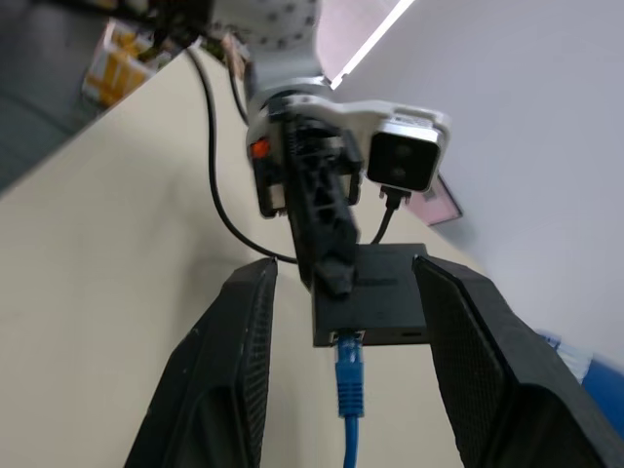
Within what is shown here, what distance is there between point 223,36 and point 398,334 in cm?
22.4

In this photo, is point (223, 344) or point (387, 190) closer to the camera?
point (223, 344)

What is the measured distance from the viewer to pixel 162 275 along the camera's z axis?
0.844 ft

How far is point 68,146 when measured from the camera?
0.922 feet

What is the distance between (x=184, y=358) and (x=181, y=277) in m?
0.213

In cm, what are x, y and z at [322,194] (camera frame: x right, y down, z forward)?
(0.7, -1.8, 17.4)

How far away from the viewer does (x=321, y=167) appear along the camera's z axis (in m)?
0.185

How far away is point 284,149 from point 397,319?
0.346 feet

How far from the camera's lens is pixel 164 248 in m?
0.275

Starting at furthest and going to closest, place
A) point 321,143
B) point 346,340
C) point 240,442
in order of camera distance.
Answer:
point 321,143 → point 346,340 → point 240,442

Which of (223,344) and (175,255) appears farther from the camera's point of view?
(175,255)

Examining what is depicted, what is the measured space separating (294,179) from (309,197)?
0.058ft

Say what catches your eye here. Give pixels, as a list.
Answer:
- blue Ethernet cable (349, 375)

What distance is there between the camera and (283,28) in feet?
0.815

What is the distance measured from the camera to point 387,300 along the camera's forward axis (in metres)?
0.151

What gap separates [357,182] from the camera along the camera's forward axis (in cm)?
21.0

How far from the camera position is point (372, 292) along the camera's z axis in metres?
0.153

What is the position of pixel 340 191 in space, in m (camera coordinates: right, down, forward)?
(0.015, -0.019, 0.174)
